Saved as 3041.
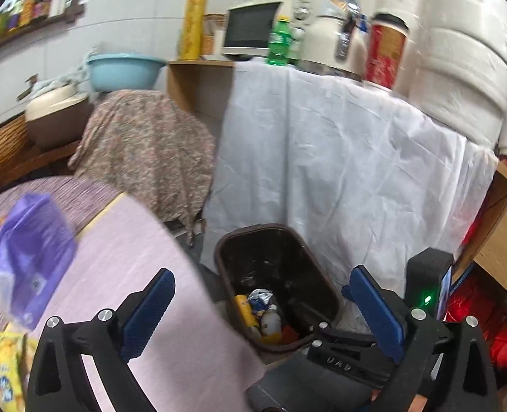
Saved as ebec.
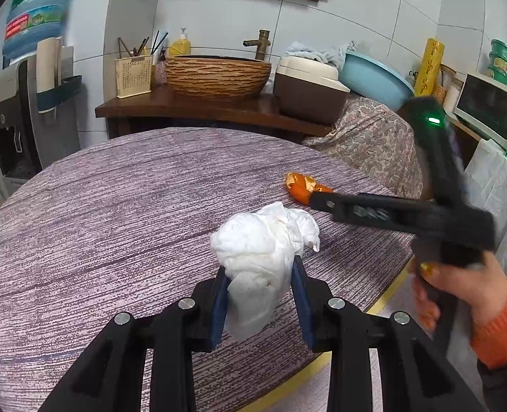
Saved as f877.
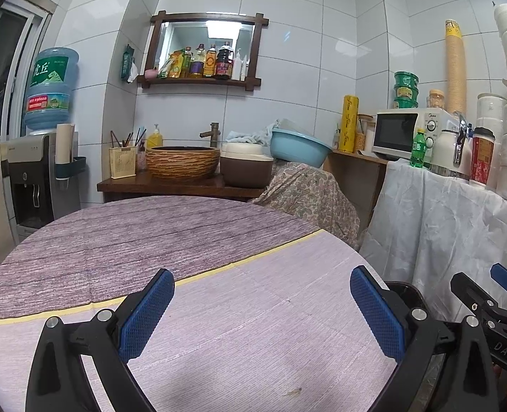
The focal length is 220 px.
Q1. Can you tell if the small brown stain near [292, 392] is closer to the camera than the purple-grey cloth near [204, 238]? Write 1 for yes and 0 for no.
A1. 1

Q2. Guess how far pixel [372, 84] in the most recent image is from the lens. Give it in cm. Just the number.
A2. 110

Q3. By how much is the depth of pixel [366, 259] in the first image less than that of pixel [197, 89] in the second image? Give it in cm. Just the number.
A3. 20

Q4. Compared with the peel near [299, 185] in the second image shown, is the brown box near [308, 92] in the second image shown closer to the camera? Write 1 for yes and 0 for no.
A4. 0

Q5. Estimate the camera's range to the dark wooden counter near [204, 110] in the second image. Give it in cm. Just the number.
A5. 59

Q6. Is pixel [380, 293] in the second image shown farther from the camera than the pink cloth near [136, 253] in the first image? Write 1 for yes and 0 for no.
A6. 0

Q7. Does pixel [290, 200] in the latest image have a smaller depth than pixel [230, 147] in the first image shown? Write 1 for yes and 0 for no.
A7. 0

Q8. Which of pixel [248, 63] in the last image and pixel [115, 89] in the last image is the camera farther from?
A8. pixel [248, 63] in the last image

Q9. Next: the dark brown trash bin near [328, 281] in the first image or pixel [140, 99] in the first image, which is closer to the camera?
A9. dark brown trash bin near [328, 281] in the first image

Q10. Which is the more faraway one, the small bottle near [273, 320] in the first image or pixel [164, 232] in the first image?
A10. small bottle near [273, 320] in the first image

